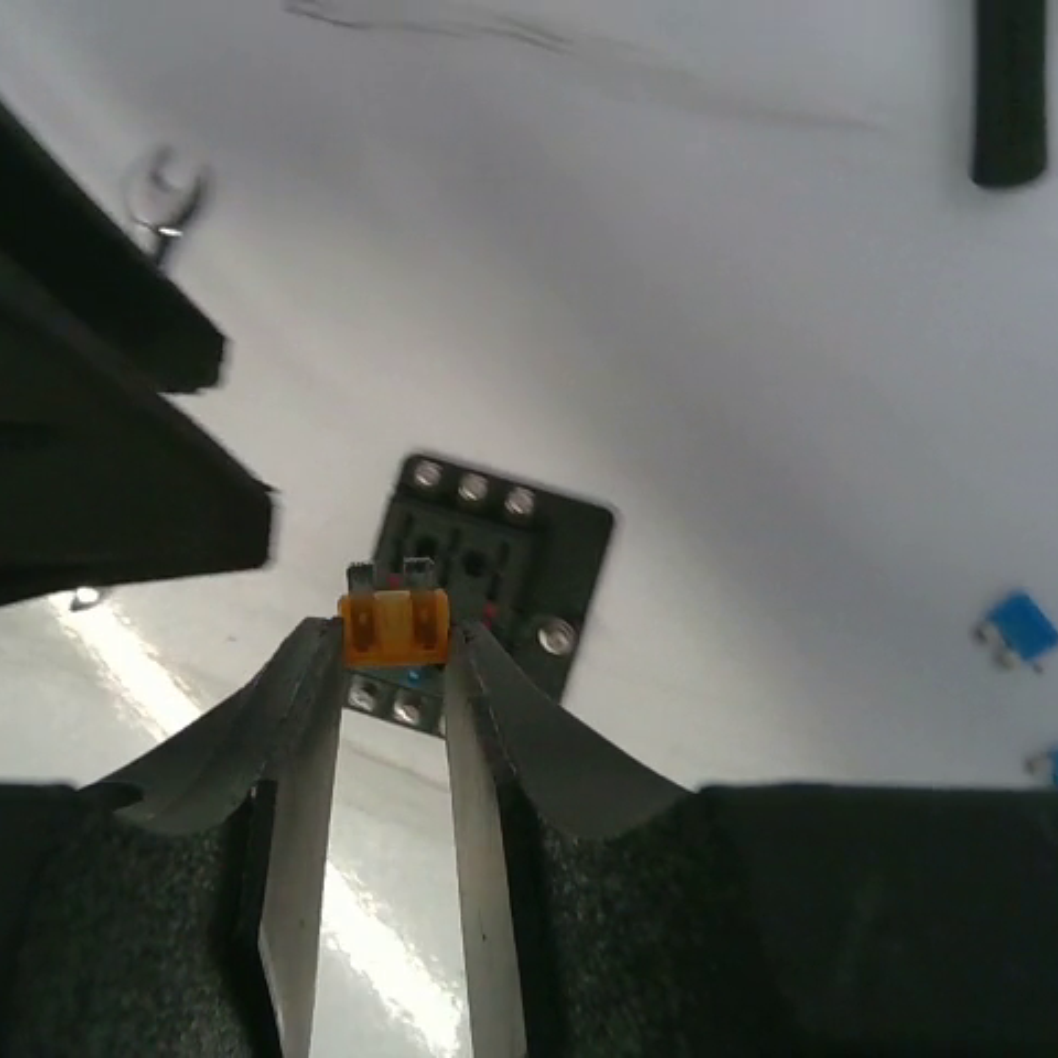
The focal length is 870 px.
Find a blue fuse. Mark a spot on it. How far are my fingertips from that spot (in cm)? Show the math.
Where the fingertips would meet: pixel (376, 640), depth ≈ 14.9 cm
Blue fuse: pixel (1017, 629), depth ≈ 25.9 cm
Ahead = object depth - fingertip depth = 25.9 - 14.9 = 11.0 cm
Right of the fingertips ≈ 18.9 cm
Down from the fingertips ≈ 1.1 cm
Straight-line distance = √(ahead² + right² + down²) = √(11.0² + 18.9² + 1.1²) = 21.9 cm
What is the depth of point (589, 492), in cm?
27.6
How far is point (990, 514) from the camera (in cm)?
26.1
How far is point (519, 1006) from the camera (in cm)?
6.5
